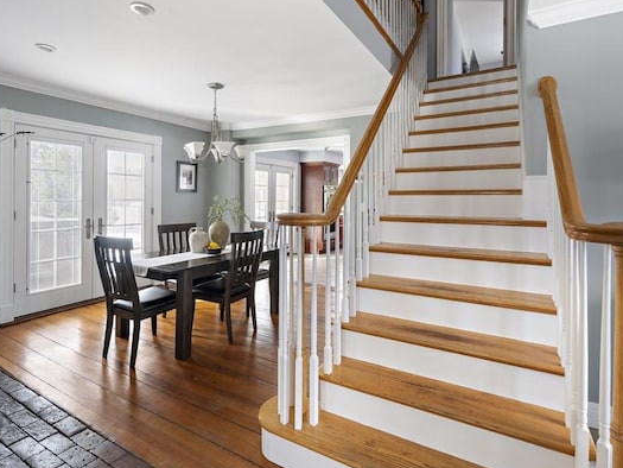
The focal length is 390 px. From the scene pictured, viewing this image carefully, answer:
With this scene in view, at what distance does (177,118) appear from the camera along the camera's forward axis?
5.59 m

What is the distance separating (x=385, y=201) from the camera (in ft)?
9.50

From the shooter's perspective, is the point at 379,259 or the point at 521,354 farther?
the point at 379,259

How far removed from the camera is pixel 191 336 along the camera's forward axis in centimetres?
335

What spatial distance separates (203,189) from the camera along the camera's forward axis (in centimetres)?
620

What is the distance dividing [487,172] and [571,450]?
6.36ft

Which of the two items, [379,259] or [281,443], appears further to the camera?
[379,259]

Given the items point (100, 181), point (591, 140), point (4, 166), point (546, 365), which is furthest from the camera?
point (100, 181)

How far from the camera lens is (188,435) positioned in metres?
2.04

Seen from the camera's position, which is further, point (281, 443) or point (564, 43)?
point (564, 43)

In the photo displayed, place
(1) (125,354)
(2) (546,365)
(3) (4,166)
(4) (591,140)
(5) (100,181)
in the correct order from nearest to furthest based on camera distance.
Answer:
1. (2) (546,365)
2. (4) (591,140)
3. (1) (125,354)
4. (3) (4,166)
5. (5) (100,181)

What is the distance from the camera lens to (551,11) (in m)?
2.16

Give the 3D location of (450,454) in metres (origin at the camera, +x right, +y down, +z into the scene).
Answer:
(0.56, 0.89, 1.55)

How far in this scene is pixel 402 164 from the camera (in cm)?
329

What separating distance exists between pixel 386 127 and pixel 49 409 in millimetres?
2777

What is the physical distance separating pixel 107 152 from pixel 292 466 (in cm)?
443

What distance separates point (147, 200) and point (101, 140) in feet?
3.10

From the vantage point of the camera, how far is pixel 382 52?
333cm

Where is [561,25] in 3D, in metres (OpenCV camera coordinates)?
(1.47, -1.22, 2.19)

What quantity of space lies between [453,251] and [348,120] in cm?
333

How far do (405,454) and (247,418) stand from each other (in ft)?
3.20

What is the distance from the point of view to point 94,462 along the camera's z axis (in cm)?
185

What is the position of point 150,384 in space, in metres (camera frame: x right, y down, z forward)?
(-1.06, 0.99, 2.60)
